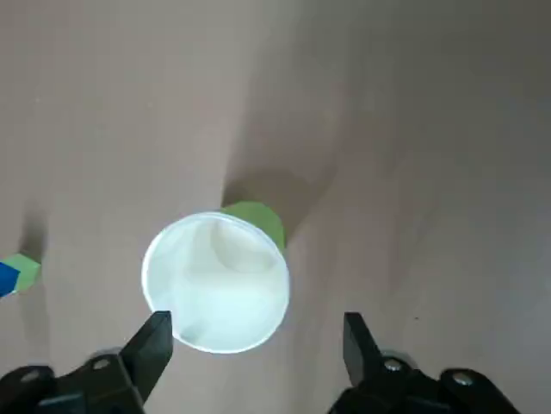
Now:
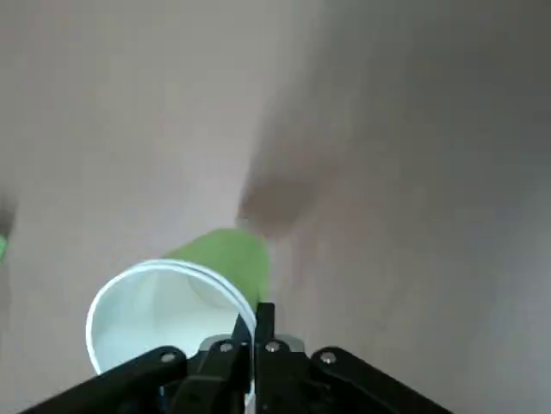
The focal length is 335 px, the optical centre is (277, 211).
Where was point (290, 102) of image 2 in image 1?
[357, 82]
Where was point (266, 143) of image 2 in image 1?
[330, 134]
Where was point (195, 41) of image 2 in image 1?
[237, 21]
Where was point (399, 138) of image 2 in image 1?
[492, 113]
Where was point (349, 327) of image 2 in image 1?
[438, 338]
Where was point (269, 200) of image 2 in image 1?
[337, 200]
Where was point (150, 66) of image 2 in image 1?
[187, 56]
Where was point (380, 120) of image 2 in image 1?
[468, 93]
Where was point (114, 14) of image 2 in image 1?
out of view
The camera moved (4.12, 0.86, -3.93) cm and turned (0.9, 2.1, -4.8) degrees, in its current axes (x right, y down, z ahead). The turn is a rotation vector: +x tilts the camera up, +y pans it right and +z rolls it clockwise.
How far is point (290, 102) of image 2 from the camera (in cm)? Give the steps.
In image 1: (357, 82)
Lens distortion: small
Corrected for the turn = (357, 82) rotated by (-0.9, -2.1, 4.8) degrees = (354, 96)
Parallax in x = 354 - 290 = 64 px
Pixels from centre = 354 - 277 = 77 px
Depth = (focal length * move right - pixels from centre * move ahead) / parallax = (335 * 4.12 - 77 * (-3.93)) / 64 = (1380.2 - (-302.61)) / 64 = 1682.81 / 64 = 26.3 cm
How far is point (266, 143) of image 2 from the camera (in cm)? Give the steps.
In image 1: (330, 134)
Lens distortion: small
Corrected for the turn = (330, 134) rotated by (-0.9, -2.1, 4.8) degrees = (323, 144)
Parallax in x = 323 - 266 = 57 px
Pixels from centre = 323 - 277 = 46 px
Depth = (focal length * move right - pixels from centre * move ahead) / parallax = (335 * 4.12 - 46 * (-3.93)) / 57 = (1380.2 - (-180.78)) / 57 = 1560.98 / 57 = 27.4 cm
